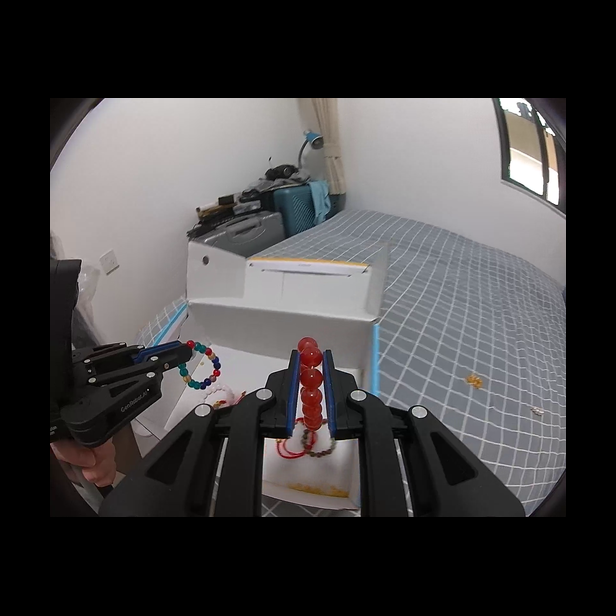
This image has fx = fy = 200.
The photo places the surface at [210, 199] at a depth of 32.0 inches.
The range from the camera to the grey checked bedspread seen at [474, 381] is 10.8 inches.
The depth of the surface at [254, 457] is 1.6 inches.
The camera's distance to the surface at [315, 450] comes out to 9.1 inches.
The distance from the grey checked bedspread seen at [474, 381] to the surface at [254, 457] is 16.6 inches.
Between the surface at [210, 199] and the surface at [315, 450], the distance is 43.0 inches.
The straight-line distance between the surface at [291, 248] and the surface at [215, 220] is 15.8 inches.
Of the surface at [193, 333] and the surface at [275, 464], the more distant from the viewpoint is the surface at [193, 333].
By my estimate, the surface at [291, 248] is 33.3 inches from the camera.
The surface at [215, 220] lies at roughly 31.0 inches from the camera.
